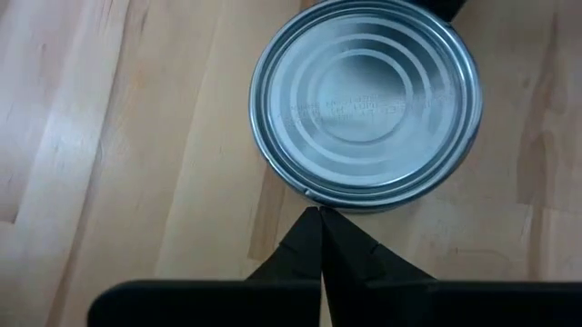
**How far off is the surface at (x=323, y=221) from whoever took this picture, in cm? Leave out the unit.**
9.2

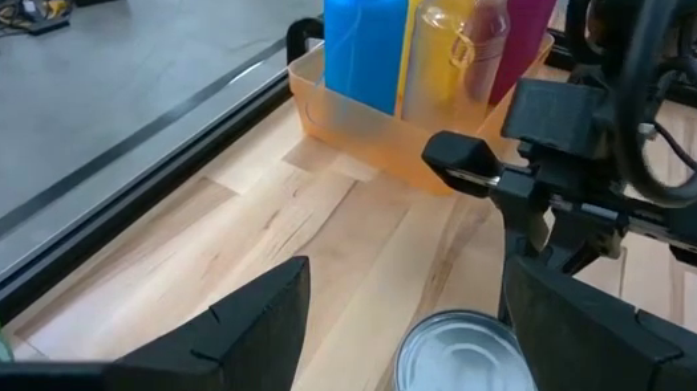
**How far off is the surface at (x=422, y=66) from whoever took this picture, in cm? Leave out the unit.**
36.6

